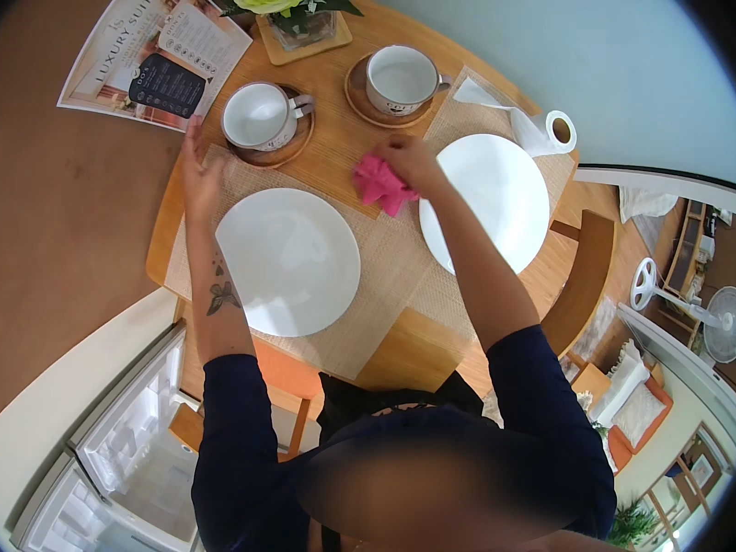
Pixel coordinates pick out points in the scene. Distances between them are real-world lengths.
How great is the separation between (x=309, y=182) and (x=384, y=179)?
144 millimetres

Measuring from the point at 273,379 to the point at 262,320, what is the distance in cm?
54.4

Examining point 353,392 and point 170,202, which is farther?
point 353,392

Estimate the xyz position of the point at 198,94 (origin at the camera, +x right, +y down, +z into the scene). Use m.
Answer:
(-0.269, -0.304, 0.331)

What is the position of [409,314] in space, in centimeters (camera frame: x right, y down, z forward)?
(7.6, 7.0, 51.5)

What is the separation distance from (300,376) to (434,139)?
33.41 inches

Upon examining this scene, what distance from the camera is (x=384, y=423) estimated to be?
0.906ft

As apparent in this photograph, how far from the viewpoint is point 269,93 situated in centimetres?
37.0

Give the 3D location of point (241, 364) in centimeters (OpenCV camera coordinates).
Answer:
(-16.3, 11.5, 32.8)

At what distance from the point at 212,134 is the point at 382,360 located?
52.6 centimetres

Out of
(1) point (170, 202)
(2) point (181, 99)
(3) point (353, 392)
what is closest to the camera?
(2) point (181, 99)

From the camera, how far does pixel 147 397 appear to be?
0.93m

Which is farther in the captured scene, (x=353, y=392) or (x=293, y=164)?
(x=353, y=392)

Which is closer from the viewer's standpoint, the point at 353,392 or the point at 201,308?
the point at 201,308

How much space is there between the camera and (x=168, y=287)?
0.47m

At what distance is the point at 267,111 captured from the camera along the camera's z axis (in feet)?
1.25

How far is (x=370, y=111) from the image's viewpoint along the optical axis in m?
0.40

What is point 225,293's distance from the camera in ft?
1.13

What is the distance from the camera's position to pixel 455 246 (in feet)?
1.11

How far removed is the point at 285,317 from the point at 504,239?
424mm

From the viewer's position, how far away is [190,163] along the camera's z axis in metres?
0.29

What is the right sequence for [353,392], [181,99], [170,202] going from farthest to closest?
[353,392] → [170,202] → [181,99]

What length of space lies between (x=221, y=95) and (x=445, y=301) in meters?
0.56
